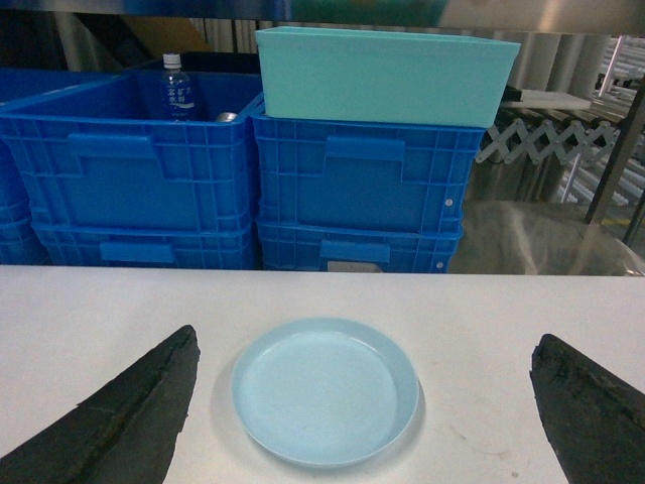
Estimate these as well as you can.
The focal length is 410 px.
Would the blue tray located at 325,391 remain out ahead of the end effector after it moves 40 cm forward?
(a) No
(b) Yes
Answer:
a
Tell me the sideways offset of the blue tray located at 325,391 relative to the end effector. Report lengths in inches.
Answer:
Left by 0.6 in
